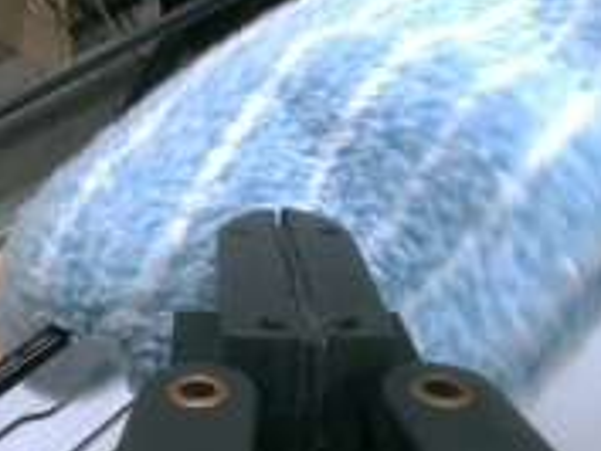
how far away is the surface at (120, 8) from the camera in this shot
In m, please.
1.834 m.
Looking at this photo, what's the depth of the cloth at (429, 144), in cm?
13.0 cm.
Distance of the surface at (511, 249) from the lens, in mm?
122 mm.
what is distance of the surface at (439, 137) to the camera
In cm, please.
13.0 cm.
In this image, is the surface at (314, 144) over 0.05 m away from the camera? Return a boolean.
True
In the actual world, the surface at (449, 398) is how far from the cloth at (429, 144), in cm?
6.7 cm.
